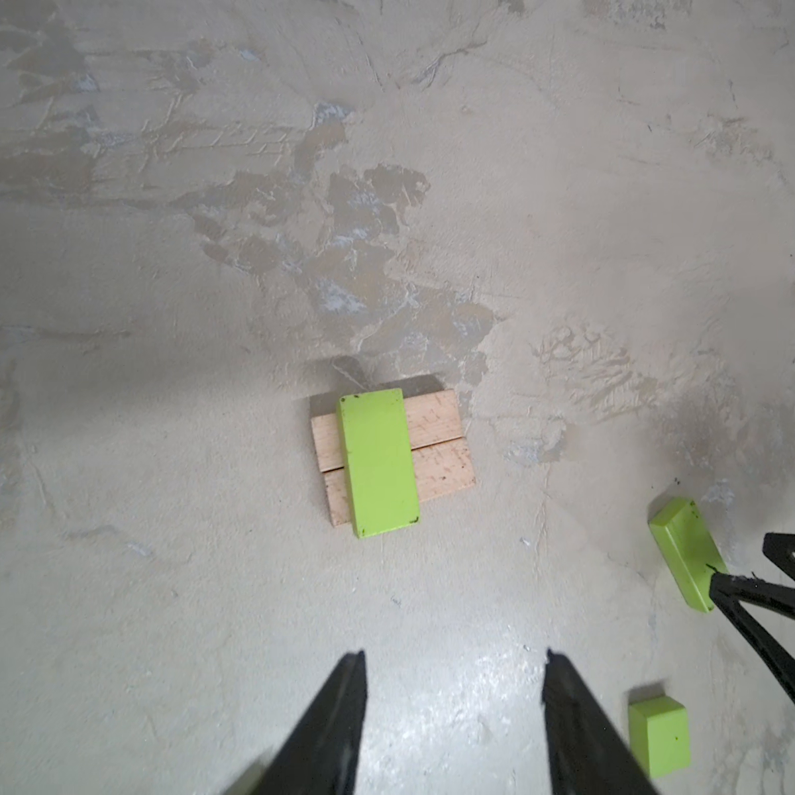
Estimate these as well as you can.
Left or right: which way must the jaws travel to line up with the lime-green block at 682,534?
right
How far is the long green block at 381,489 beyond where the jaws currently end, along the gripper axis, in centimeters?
10.1
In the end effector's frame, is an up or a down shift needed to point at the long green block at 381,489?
down
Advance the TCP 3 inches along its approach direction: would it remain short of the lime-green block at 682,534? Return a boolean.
True
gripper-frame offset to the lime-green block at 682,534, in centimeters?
right: 14.5, down: 11.7, forward: 14.8
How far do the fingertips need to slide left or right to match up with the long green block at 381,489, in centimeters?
left: 3.2
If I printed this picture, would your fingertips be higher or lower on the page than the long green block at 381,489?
Lower
